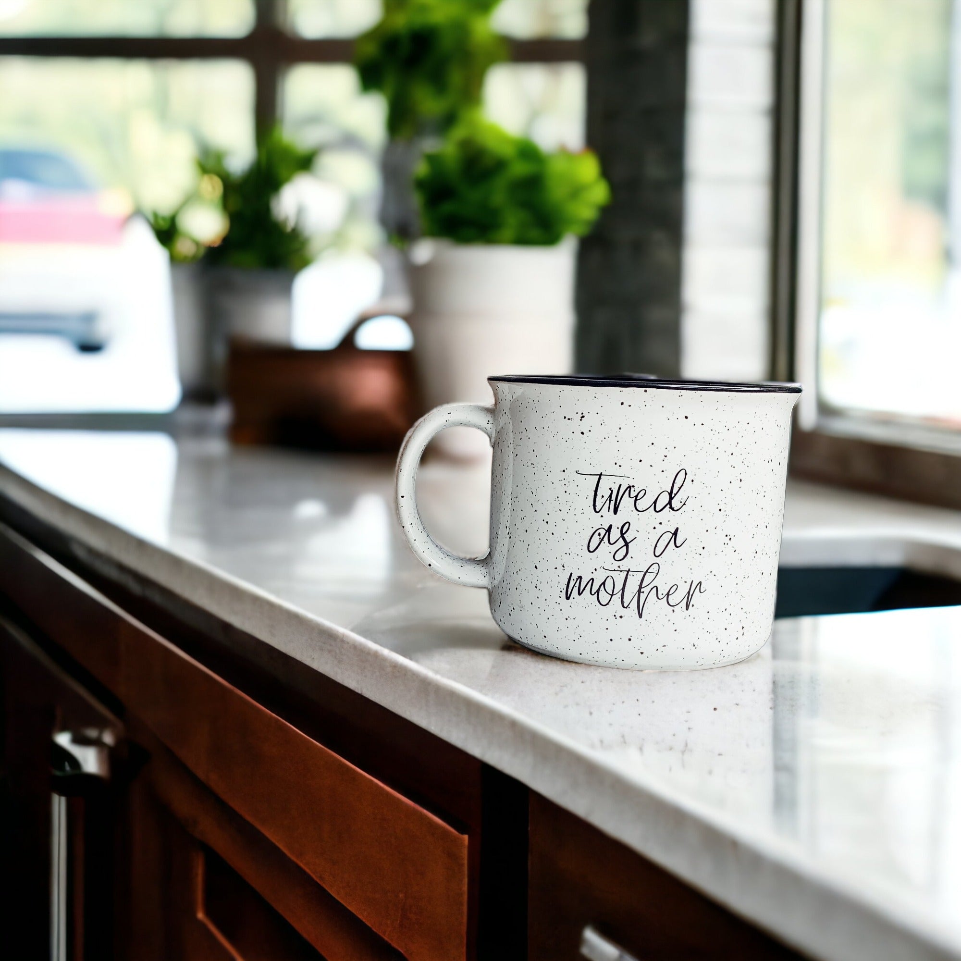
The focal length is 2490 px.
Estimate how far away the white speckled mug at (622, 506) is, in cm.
73.1
